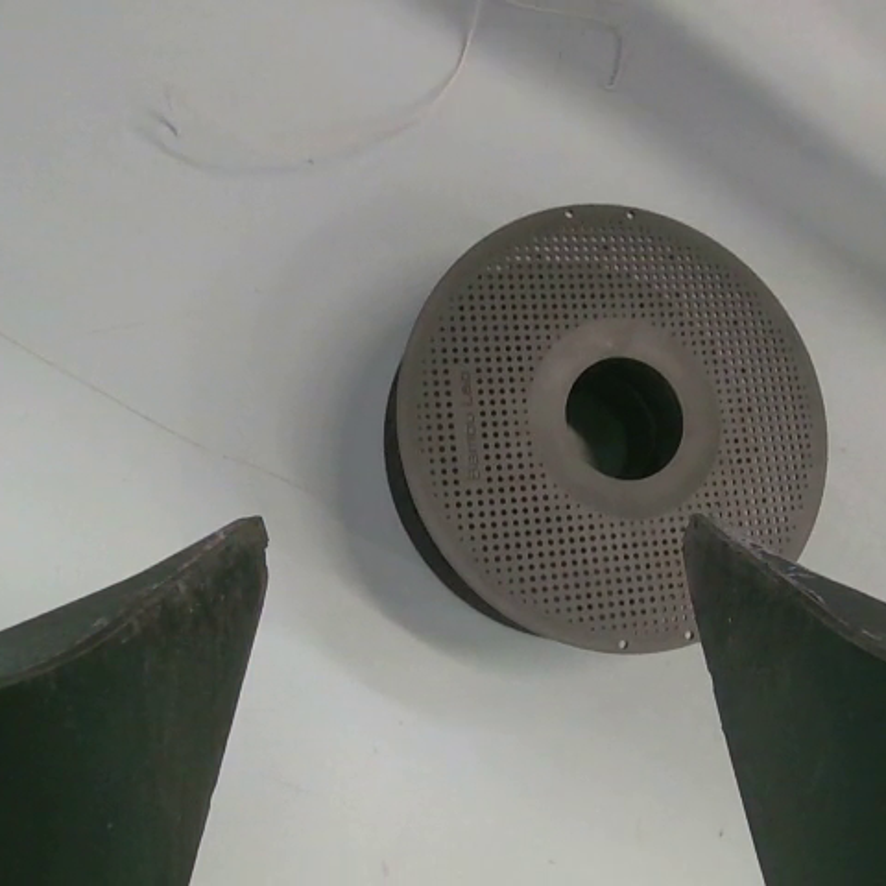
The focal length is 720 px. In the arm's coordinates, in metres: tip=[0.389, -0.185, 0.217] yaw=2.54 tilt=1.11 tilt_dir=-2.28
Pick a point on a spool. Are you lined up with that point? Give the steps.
Spool: pixel (606, 383)
Spot straight below the gripper: (398, 576)
Error right in the image ≈ 0.101 m
Error up in the image ≈ 0.095 m
Image right, in the arm's axes = (cos(yaw), sin(yaw)) = (cos(2.54), sin(2.54)) = (-0.824, 0.566)
Image up, in the arm's axes = (-sin(yaw), cos(yaw)) = (-0.566, -0.824)
Move = error right · image right + error up · image up = 0.101 · (-0.824, 0.566) + 0.095 · (-0.566, -0.824) = (-0.137, -0.021) m
Target = tip + move = (0.389, -0.185) + (-0.137, -0.021) = (0.252, -0.206) m
Distance to move = √((-0.137)² + (-0.021)²) = 0.139 m
Lined up (within 0.02 m)? 0.139 ≥ 0.02, so no
